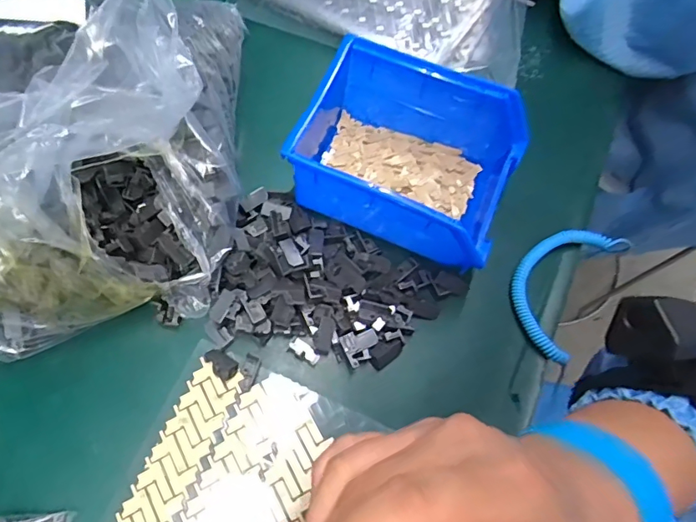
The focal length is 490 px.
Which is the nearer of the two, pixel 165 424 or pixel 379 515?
pixel 379 515

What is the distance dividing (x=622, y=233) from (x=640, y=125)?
0.595ft

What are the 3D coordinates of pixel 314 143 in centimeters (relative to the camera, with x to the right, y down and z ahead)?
(-2.7, -8.8, 36.3)

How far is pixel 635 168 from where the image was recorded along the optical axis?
2.053ft

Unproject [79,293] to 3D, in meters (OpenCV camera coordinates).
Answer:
(-0.154, 0.019, 0.260)

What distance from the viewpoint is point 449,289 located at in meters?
0.342

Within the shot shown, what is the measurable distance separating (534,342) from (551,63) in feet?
0.795

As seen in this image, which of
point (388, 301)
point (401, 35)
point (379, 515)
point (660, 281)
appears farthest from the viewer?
point (660, 281)

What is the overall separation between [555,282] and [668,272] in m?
1.076

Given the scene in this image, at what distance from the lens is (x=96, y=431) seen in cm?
28.1

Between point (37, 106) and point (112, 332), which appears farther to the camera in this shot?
point (112, 332)

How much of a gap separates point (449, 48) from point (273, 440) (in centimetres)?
33.3

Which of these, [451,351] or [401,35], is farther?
[401,35]

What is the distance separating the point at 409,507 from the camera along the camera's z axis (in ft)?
0.457

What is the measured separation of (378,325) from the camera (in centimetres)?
31.9

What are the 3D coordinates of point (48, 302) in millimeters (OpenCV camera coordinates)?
(-171, 24, 257)

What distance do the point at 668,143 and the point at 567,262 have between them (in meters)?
0.309

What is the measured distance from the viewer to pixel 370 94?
0.363 meters

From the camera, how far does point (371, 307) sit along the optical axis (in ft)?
1.036

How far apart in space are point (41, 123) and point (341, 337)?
207 mm

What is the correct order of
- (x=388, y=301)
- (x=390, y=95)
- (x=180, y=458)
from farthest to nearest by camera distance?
(x=390, y=95) > (x=388, y=301) > (x=180, y=458)

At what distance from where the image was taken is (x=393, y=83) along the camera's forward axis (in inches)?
13.73

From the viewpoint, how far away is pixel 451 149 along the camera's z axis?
0.375 metres
